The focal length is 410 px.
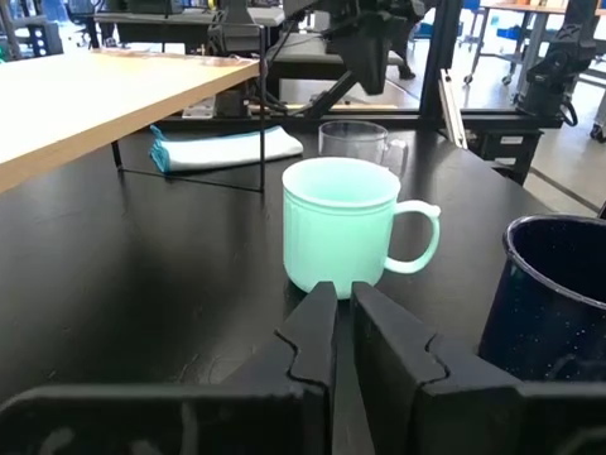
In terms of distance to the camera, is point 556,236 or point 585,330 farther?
point 556,236

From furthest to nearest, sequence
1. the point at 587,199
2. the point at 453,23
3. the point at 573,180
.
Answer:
1. the point at 573,180
2. the point at 587,199
3. the point at 453,23

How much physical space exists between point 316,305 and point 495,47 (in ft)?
16.597

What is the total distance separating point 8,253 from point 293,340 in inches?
15.07

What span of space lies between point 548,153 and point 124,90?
3278mm

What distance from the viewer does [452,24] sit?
2.219 ft

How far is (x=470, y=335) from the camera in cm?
28.5

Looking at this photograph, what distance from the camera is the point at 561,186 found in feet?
7.881

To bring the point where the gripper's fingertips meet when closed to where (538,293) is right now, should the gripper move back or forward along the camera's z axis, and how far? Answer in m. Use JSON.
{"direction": "forward", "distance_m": 0.091}

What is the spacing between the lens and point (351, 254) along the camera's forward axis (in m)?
0.281

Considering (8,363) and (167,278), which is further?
(167,278)

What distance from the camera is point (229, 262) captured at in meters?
0.355

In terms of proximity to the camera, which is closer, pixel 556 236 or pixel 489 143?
pixel 556 236

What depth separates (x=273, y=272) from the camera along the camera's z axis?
0.344 m

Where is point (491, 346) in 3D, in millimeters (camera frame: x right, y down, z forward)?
(115, 73, 245)

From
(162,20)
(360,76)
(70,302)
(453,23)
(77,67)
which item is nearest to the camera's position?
(70,302)

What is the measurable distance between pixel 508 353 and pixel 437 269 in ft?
0.423

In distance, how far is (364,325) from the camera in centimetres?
8.7

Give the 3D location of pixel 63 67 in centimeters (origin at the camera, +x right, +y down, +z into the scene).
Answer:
(-21.3, -14.2, 36.4)

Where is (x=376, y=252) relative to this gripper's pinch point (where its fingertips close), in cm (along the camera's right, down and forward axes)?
(4.1, -0.3, 18.1)

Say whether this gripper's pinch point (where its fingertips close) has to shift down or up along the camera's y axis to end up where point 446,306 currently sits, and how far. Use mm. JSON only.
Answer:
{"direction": "down", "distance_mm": 40}

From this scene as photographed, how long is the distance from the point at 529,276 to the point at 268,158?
42.7 centimetres

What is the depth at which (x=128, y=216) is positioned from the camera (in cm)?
41.8

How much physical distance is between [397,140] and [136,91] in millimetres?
458

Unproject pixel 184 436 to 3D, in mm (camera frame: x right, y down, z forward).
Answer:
(-11, 19, 36)

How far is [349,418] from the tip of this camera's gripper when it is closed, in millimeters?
143

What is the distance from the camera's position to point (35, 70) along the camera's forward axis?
349 mm
